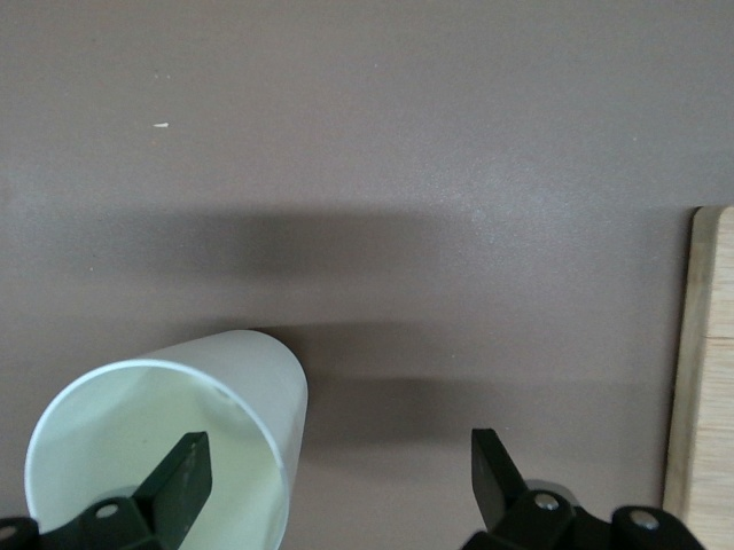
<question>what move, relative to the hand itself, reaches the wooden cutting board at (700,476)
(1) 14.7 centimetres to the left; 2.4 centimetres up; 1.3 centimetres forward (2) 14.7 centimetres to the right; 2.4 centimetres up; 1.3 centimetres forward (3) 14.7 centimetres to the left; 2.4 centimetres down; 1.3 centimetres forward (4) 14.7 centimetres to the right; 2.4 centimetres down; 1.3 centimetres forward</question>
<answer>4</answer>
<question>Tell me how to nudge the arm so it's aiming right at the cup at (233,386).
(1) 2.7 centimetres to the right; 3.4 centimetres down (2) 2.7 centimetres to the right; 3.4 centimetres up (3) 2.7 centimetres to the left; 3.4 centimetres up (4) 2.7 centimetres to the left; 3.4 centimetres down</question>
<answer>3</answer>
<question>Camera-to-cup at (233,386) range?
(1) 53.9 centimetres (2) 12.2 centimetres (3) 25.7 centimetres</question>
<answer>2</answer>
